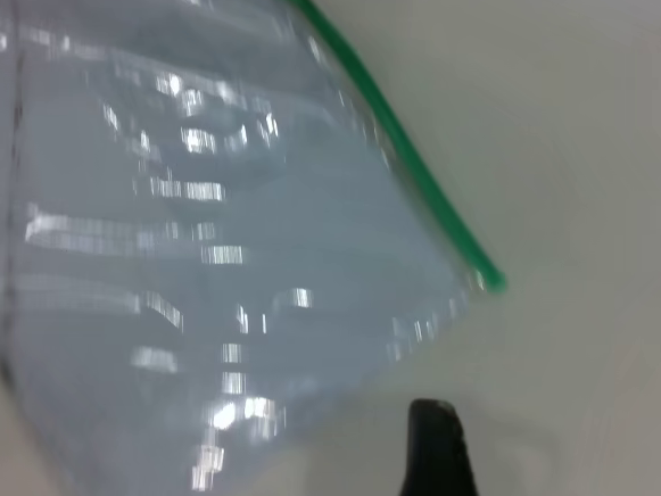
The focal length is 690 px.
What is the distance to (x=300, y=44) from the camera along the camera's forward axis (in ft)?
1.328

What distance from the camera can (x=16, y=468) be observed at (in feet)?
1.073

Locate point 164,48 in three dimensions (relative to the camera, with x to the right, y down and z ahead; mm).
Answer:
(-94, -114, 396)

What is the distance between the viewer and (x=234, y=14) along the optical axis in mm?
406

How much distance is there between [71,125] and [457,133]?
0.215 meters

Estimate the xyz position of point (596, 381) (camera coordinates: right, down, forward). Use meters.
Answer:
(0.139, 0.070, 0.366)

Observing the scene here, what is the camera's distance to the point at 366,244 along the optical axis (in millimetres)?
375

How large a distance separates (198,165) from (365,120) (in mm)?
98

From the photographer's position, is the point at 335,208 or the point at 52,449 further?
the point at 335,208

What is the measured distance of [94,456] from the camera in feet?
1.089

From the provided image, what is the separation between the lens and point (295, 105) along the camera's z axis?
394mm

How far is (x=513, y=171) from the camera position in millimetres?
395

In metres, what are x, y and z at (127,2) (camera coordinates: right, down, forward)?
(-0.116, -0.141, 0.401)

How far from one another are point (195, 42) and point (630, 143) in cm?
25.7

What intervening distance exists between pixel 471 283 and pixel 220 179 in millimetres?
148

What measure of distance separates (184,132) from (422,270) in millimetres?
151

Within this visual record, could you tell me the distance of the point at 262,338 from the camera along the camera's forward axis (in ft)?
1.165

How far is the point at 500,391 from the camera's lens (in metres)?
0.360

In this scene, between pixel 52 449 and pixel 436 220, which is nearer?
pixel 52 449

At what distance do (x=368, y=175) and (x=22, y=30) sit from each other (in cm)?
21.0

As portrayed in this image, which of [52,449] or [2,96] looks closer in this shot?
[52,449]
